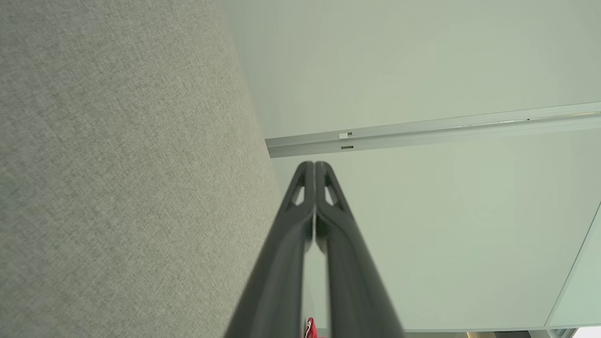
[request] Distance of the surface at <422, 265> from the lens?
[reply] 1018 mm
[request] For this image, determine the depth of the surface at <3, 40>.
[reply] 109 mm
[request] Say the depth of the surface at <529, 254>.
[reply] 919 mm
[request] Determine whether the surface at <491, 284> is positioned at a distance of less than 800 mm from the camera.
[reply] no
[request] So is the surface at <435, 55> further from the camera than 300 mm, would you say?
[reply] yes
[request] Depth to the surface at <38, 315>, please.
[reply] 122 mm
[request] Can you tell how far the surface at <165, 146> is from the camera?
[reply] 205 mm
